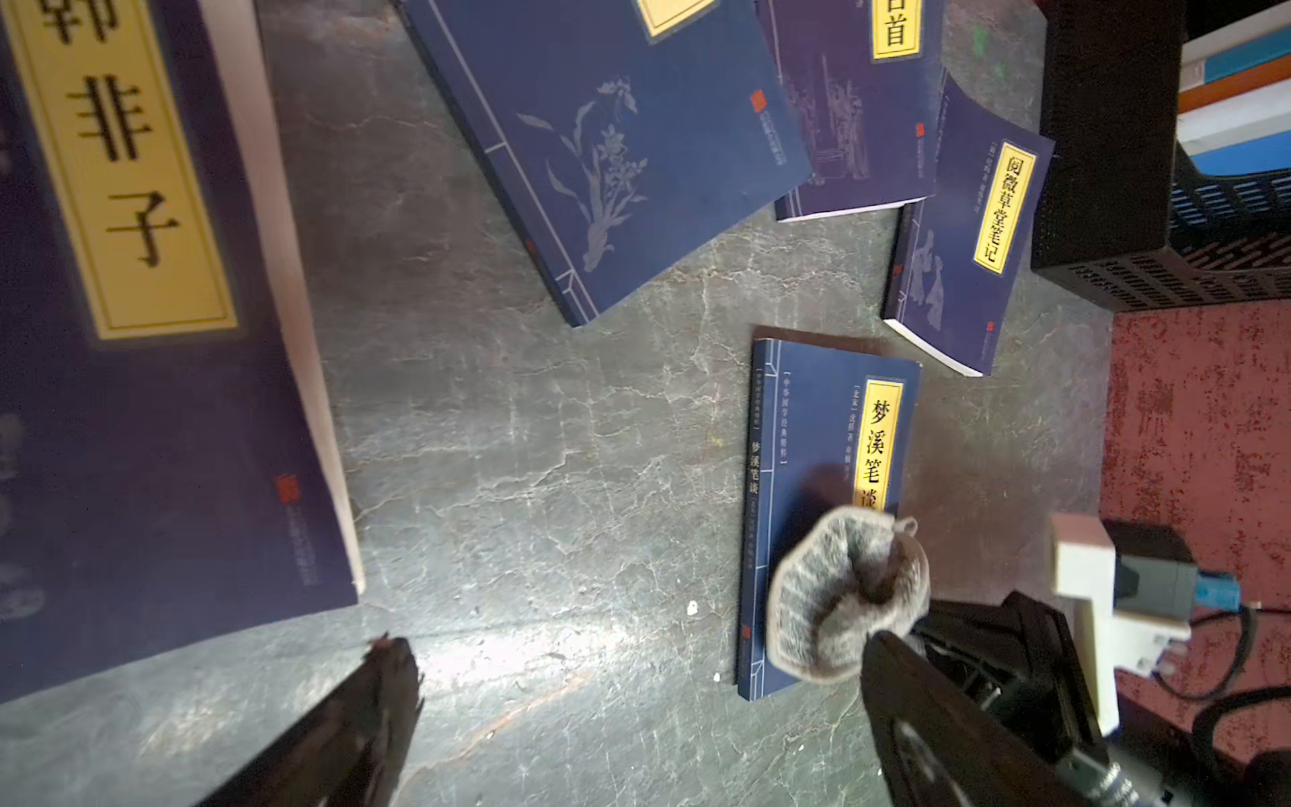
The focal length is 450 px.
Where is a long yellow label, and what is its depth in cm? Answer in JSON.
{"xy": [1015, 163], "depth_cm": 36.4}
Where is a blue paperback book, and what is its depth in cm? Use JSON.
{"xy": [965, 231], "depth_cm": 35.3}
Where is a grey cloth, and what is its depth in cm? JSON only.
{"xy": [849, 584], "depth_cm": 25.6}
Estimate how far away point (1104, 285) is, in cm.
46.7
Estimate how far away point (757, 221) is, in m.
0.255
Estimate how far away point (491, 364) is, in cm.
18.2
